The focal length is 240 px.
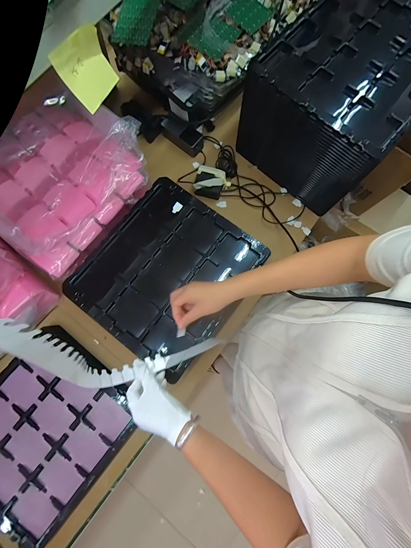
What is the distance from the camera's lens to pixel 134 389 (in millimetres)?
424

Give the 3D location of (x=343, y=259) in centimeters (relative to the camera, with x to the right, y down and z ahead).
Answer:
(22.0, -2.3, 38.2)

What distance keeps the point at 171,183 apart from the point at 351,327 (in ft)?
1.680

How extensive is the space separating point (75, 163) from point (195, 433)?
0.619 m

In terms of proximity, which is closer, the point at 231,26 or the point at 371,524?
the point at 371,524

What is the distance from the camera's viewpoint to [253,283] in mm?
422

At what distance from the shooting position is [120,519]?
1184 mm

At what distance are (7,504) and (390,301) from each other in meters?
0.825

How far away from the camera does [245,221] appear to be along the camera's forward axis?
2.301 feet

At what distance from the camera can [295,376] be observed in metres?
0.279

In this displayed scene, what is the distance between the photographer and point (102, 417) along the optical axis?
0.566 meters

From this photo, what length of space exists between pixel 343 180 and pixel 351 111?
0.437 ft

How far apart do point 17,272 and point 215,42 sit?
0.687m

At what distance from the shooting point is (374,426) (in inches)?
7.52

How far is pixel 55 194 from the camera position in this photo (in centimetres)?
53.9

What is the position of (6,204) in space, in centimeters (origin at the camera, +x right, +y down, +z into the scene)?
(-44.1, -15.3, 53.2)

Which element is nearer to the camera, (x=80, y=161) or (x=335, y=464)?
(x=335, y=464)

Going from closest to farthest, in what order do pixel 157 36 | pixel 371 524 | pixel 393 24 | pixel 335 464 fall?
pixel 371 524 → pixel 335 464 → pixel 393 24 → pixel 157 36

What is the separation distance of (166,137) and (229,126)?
20.9cm

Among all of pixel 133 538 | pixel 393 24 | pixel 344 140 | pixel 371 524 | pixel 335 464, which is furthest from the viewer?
pixel 133 538

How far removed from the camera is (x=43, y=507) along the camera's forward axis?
1.707 ft

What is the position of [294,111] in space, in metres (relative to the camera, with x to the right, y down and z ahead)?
(0.184, -0.335, 0.496)

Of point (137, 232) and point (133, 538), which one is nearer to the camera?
point (137, 232)
